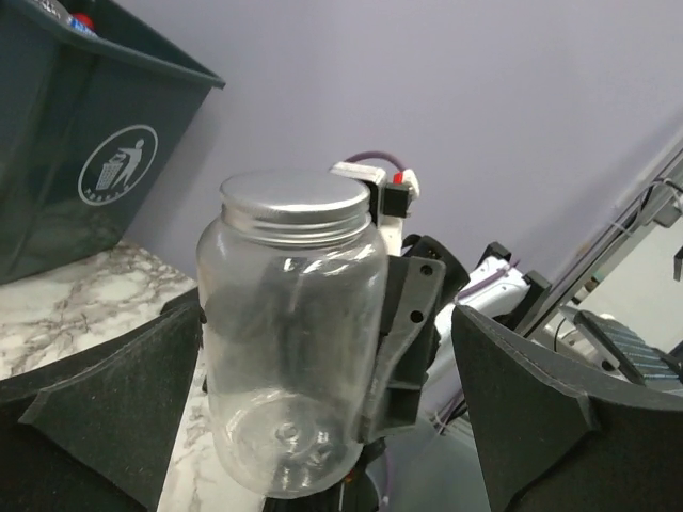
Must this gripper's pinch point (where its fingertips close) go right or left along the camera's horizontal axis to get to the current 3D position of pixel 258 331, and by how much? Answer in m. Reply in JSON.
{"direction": "left", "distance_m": 0.022}

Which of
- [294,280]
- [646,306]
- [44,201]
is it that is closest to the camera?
[294,280]

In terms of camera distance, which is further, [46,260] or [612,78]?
[612,78]

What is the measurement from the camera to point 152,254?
0.82 metres

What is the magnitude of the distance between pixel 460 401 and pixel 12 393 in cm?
87.0

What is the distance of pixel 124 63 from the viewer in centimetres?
43.9

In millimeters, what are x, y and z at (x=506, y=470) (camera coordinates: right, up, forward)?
(39, -51, 100)

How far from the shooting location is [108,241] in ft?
2.25

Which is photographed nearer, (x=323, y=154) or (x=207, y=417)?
(x=207, y=417)

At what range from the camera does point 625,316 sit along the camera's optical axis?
2954 millimetres

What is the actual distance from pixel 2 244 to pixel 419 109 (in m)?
0.60

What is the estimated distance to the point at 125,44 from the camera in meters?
0.66

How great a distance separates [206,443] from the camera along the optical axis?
51.9cm

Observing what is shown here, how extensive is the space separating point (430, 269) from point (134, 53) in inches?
15.60

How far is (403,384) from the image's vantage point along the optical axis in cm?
23.1

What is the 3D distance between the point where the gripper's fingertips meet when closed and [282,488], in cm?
7.2

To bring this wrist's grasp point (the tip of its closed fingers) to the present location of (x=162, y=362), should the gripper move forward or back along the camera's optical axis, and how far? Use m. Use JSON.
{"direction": "back", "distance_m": 0.032}

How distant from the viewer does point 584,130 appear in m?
0.66

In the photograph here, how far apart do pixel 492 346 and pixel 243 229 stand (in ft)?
0.26

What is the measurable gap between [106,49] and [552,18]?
0.60 meters

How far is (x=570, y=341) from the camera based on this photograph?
80.0 cm

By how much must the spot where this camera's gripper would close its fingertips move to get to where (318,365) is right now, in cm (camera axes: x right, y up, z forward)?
(-0.3, -1.9, 0.2)

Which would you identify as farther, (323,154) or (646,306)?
(646,306)

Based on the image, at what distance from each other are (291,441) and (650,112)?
75.8 cm

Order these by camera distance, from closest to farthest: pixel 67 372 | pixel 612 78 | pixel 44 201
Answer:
pixel 67 372 < pixel 44 201 < pixel 612 78

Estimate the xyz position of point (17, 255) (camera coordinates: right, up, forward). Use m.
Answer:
(-0.403, 0.007, 0.508)

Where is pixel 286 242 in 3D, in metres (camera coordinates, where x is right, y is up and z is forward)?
(-0.018, 0.006, 0.128)
